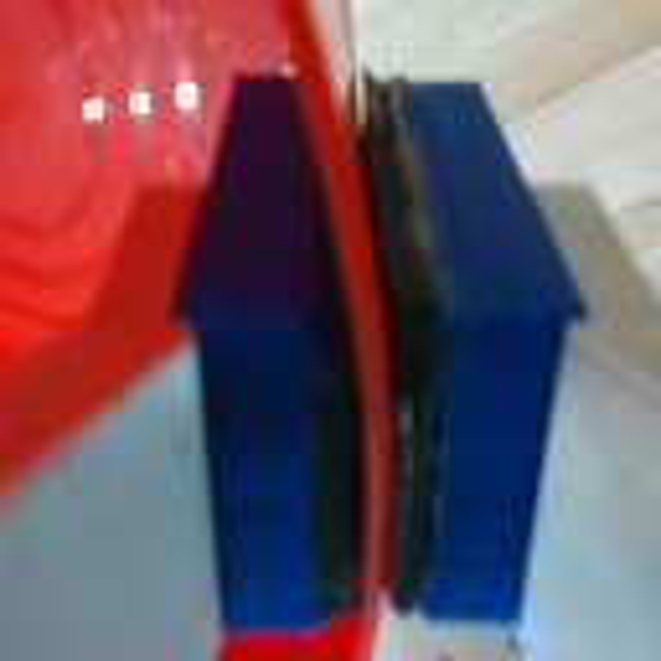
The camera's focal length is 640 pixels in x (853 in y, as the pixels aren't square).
How far away from the viewer does the spot at pixel [431, 64] sit in cm? Answer in a sentence. -> The photo places the spot at pixel [431, 64] at a depth of 36.2 cm.
how far away is the spot at pixel [431, 69] from the camera in this shot
[cm] Answer in a sentence. -> From the viewpoint of this photo, the spot at pixel [431, 69] is 36.2 cm away.
From this vantage point, how far off is the spot at pixel [518, 28] in cm? Answer in a sentence. -> The spot at pixel [518, 28] has a depth from the camera of 36.2 cm.
what is distance between the spot at pixel [518, 28] and the spot at pixel [431, 64]
[cm] Answer in a sentence. -> The distance separating the spot at pixel [518, 28] and the spot at pixel [431, 64] is roughly 5.1 cm.
